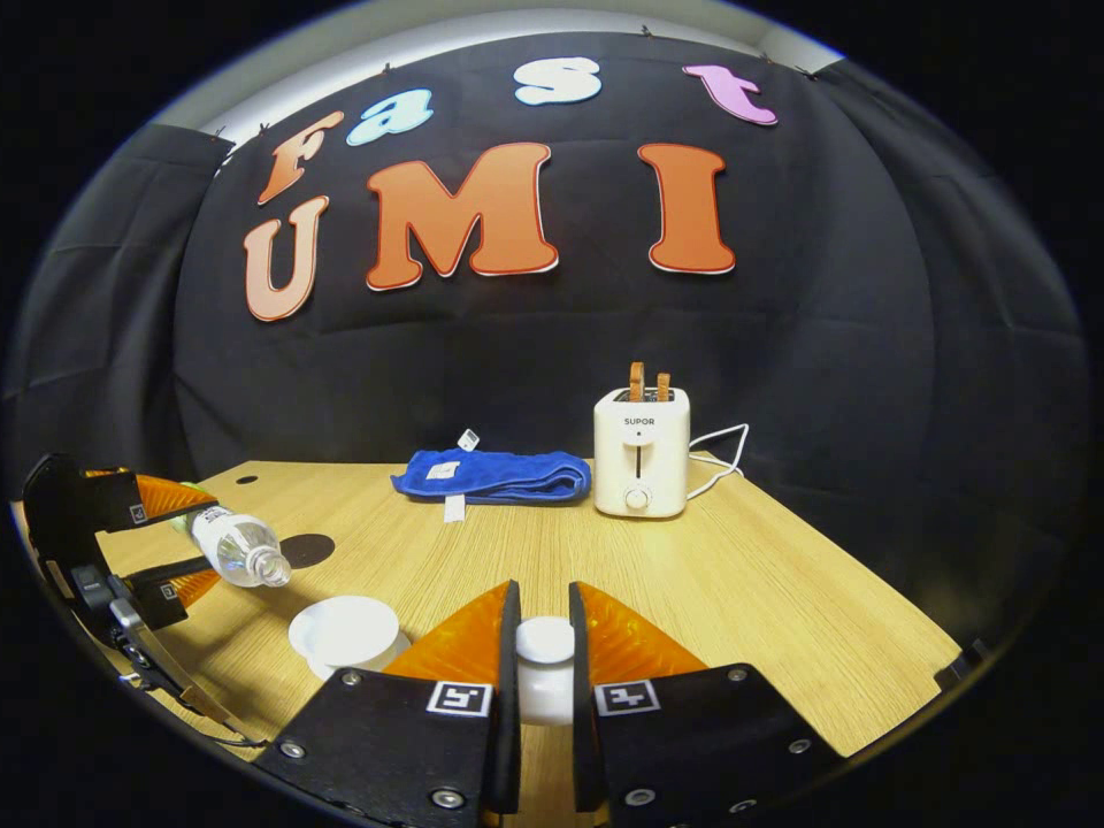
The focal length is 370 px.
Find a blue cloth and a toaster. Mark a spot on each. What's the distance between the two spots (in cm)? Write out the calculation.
Blue cloth: pixel (492, 476), depth: about 56.9 cm
Toaster: pixel (641, 452), depth: about 42.2 cm
Offset across the image: about 20.1 cm
Depth offset = 56.9 - 42.2 = 14.7 cm
Straight-line distance = sqrt(offset across the image^2 + depth offset^2) = sqrt(20.1^2 + 14.7^2) = 24.9 cm
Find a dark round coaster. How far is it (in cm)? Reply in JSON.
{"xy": [307, 550], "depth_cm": 38.0}
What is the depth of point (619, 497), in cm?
44.7
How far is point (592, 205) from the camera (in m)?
0.51
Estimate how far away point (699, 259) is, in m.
0.51
